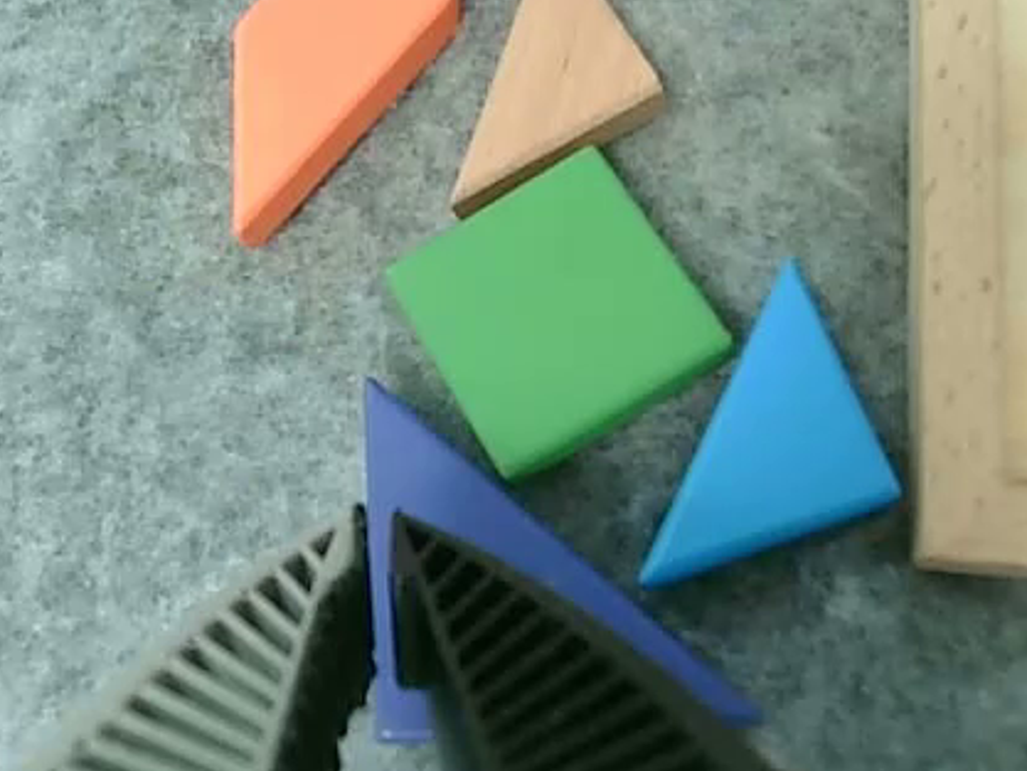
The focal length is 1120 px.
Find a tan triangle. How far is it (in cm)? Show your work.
Position in the image: (552, 77)
Endpoints: (499, 65), (652, 120)
Size in pixels = √((652 − 499)² + (120 − 65)²) = 163 px
Actual size ≈ 2.4 cm
Depth = focal length × actual size ÷ size in pixels = 1120 × 2.4 ÷ 163 = 16.5 cm
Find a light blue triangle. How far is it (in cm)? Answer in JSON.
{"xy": [777, 439], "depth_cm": 13.7}
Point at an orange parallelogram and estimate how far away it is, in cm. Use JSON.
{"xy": [343, 25], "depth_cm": 17.2}
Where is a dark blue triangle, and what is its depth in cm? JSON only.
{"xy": [447, 488], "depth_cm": 14.4}
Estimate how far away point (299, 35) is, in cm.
17.4
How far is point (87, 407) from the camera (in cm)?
16.6
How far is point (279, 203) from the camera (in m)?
0.165
